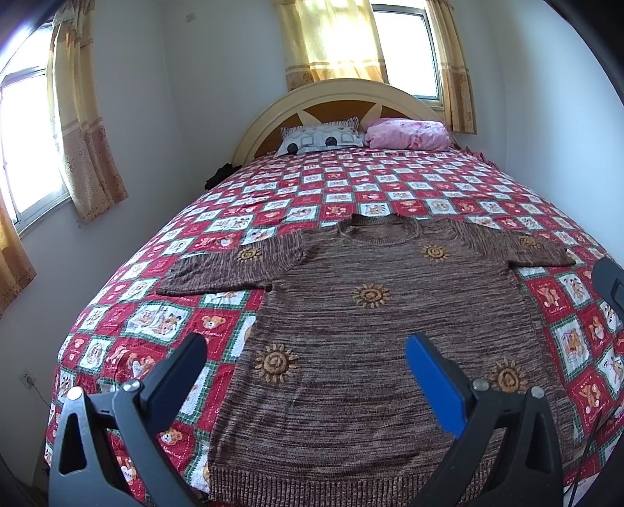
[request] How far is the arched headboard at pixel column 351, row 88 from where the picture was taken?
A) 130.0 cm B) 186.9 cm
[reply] A
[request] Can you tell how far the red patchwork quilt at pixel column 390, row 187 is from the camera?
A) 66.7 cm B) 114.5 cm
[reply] A
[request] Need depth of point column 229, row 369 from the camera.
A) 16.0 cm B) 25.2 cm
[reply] B
